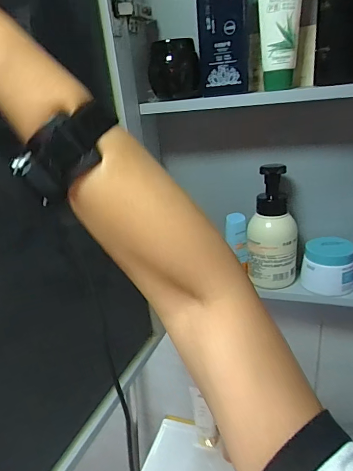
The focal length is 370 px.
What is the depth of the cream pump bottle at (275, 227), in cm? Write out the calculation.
Edge pixels: (272, 164), (272, 290)
Real size ≈ 18.9 cm
Apparent size = 290 - 164 = 126 px
Distance from the camera = focal length * real size / apparent size = 370 * 18.9 / 126 = 55.5 cm
